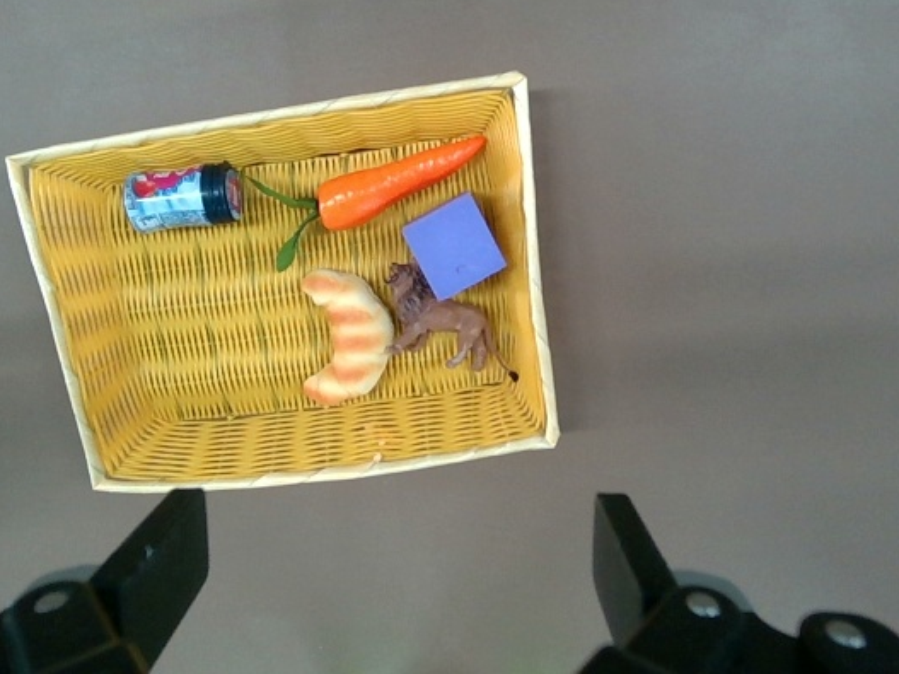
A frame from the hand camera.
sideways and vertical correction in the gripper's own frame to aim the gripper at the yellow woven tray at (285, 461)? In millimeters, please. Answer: Shift 123 mm to the left and 144 mm down.
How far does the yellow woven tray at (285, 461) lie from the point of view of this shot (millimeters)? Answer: About 545 mm from the camera.
